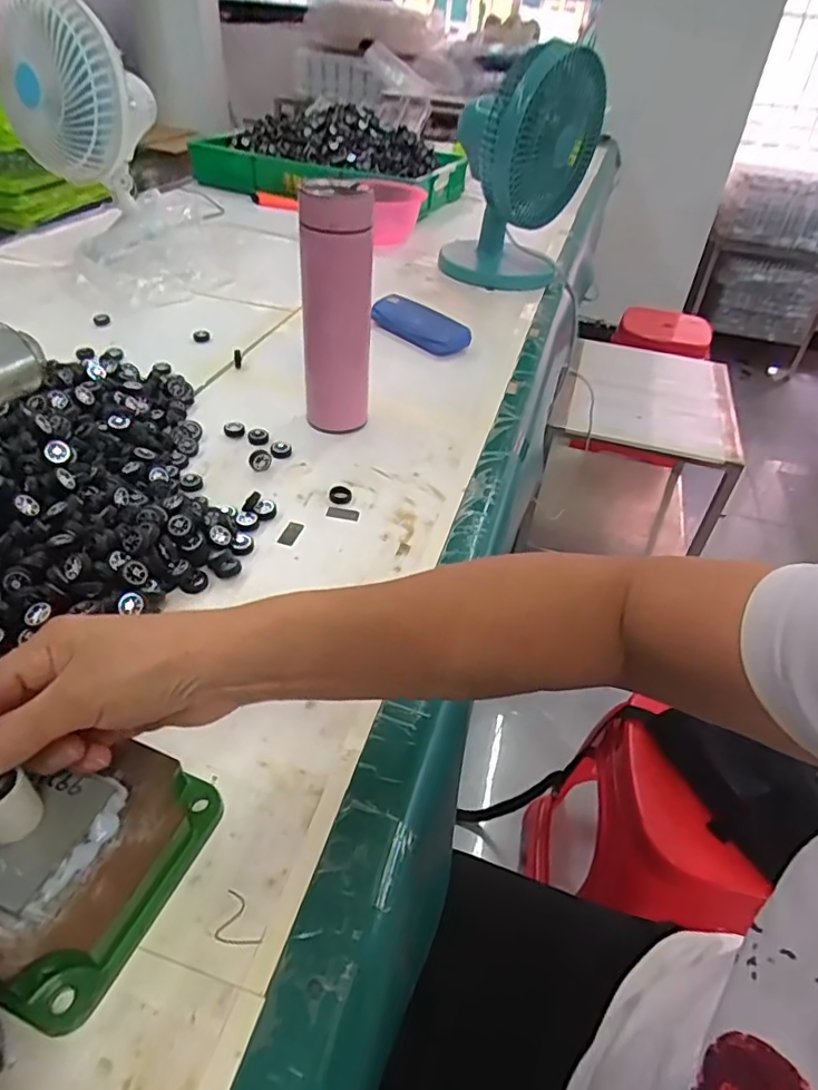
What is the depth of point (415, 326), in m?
0.803
